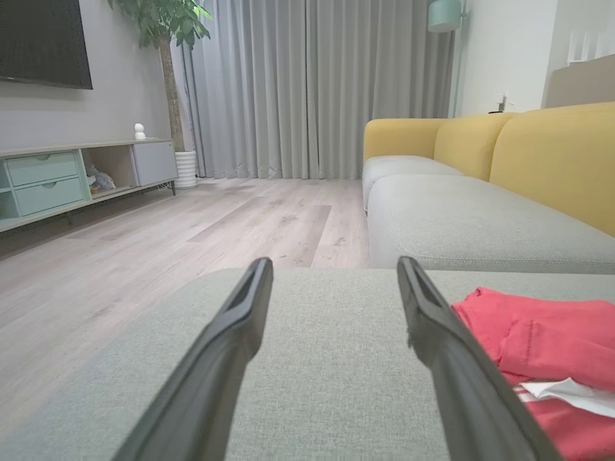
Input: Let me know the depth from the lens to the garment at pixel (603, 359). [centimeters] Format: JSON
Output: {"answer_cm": 20}
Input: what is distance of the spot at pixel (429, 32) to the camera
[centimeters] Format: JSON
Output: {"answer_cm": 318}
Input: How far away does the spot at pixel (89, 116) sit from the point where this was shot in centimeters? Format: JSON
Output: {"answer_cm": 241}
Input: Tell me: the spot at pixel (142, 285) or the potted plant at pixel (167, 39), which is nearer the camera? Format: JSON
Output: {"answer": "spot at pixel (142, 285)"}
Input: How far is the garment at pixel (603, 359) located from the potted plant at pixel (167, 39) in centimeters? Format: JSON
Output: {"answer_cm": 360}
